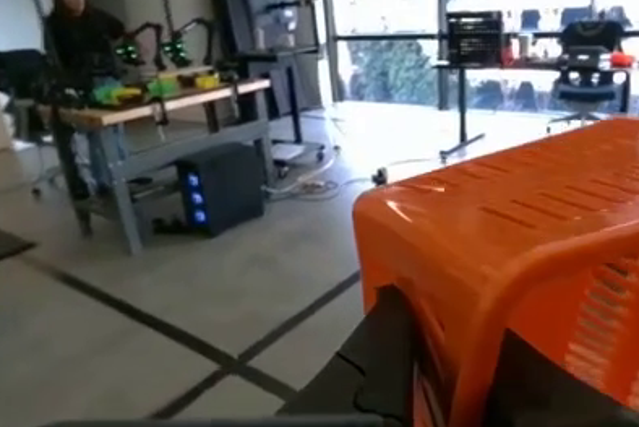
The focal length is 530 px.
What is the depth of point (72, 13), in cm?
318.6
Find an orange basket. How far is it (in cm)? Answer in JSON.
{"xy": [573, 257], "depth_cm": 7.6}
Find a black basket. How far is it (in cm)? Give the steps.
Position in the image: (476, 28)
Endpoints: (475, 12), (475, 65)
Span in the image = 65 − 12 = 53 px
Actual span ≈ 44.0 cm
Depth = focal length × actual span / span in the image = 530 × 44.0 / 53 = 440.0 cm
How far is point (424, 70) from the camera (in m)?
5.37
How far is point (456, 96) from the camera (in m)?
5.13
